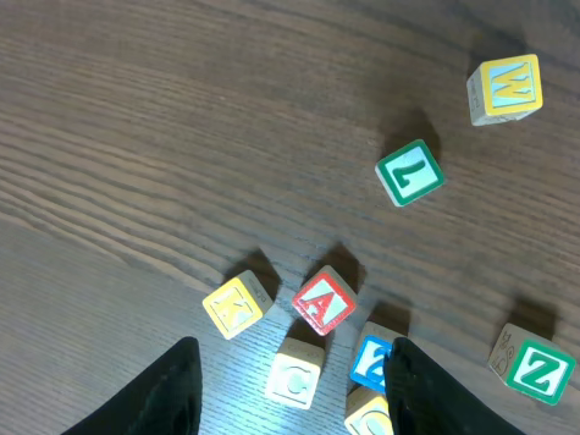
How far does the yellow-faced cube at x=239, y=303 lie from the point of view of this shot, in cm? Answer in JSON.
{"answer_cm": 24.9}
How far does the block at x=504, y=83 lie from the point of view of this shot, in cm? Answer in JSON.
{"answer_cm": 21.8}
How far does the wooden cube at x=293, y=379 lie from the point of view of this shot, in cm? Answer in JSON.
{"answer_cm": 24.4}
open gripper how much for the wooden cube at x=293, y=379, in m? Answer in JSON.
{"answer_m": 0.029}
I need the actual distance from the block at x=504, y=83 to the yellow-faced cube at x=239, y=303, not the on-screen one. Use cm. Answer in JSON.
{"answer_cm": 20.0}
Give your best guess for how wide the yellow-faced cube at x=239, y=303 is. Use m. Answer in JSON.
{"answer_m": 0.039}
